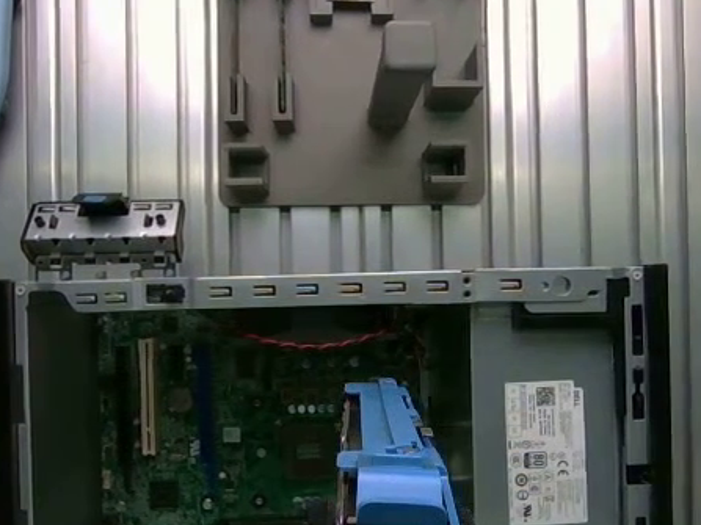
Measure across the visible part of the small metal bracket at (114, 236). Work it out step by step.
Physical span ≈ 9.0 cm
Edges: (21, 236), (181, 236)
Span in pixels = 181 - 21 = 160 px
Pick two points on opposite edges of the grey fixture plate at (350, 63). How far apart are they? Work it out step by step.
Physical span ≈ 20.1 cm
Edges: (219, 62), (485, 58)
Span in pixels = √((485 - 219)² + (62 - 58)²) = 266 px
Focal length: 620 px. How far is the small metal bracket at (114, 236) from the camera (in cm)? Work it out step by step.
Depth = focal length · physical span / span in pixels = 620 · 9.0 / 160 = 34.9 cm
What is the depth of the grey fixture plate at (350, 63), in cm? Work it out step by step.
Depth = focal length · physical span / span in pixels = 620 · 20.1 / 266 = 46.8 cm
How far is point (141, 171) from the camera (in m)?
0.484
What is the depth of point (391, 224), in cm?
48.7
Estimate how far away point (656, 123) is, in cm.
49.5
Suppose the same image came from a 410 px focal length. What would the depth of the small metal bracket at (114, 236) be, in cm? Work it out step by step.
Depth = focal length · physical span / span in pixels = 410 · 9.0 / 160 = 23.1 cm
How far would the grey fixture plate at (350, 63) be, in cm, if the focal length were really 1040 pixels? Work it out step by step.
Depth = focal length · physical span / span in pixels = 1040 · 20.1 / 266 = 78.6 cm
